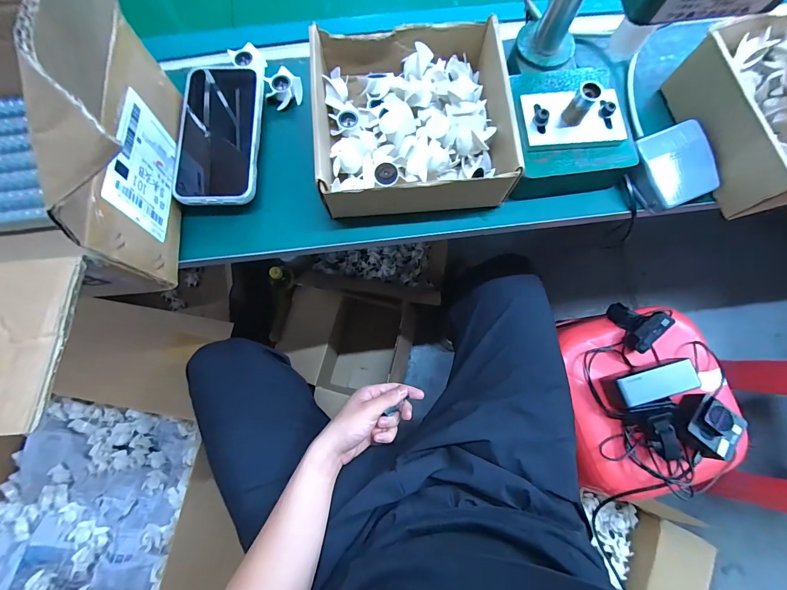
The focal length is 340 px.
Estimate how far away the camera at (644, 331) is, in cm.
60.9
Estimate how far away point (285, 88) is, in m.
0.398
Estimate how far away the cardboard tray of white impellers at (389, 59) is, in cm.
38.3
